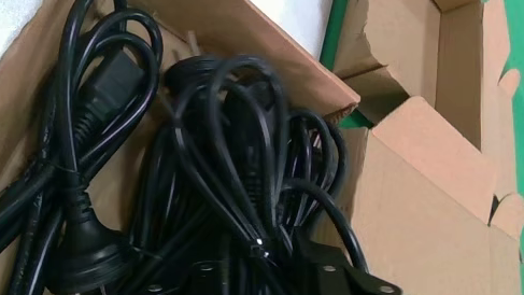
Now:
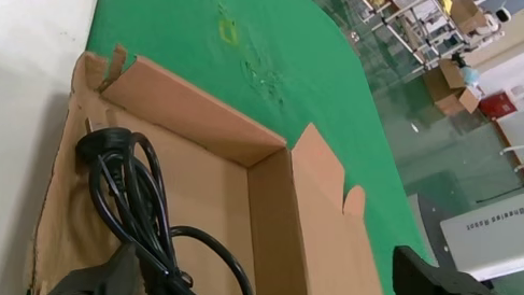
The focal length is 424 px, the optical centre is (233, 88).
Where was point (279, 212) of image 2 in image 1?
[465, 40]
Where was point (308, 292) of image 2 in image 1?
[481, 85]
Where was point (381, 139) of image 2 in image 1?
out of view
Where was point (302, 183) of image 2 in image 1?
[486, 30]
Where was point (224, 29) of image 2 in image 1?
out of view
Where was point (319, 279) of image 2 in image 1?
[486, 88]
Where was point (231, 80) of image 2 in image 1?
out of view
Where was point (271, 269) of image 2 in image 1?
[452, 72]
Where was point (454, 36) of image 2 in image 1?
out of view
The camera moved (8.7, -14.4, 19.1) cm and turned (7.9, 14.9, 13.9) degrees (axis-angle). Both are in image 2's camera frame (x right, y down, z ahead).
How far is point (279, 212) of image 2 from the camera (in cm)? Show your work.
Same point in image 1: (465, 40)
Lens distortion: small
Without the rotation = (465, 40) rotated by (-7.9, -14.9, -13.9) degrees = (327, 64)
Parallax in y = 64 − 212 = -148 px
Pixels from centre = 64 − 88 = -24 px
Depth = (focal length × move down − pixels from centre × move ahead) ÷ parallax = (424 × (-14.4) − (-24) × 19.1) ÷ (-148) = (-6105.6 − (-458.4)) ÷ (-148) = -5647.2 ÷ (-148) = 38.2 cm
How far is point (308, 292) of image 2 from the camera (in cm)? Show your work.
Same point in image 1: (481, 85)
Lens distortion: small
Without the rotation = (481, 85) rotated by (-7.9, -14.9, -13.9) degrees = (351, 100)
Parallax in y = 100 − 292 = -192 px
Pixels from centre = 100 − 88 = 12 px
Depth = (focal length × move down − pixels from centre × move ahead) ÷ parallax = (424 × (-14.4) − 12 × 19.1) ÷ (-192) = (-6105.6 − 229.2) ÷ (-192) = -6334.8 ÷ (-192) = 33.0 cm
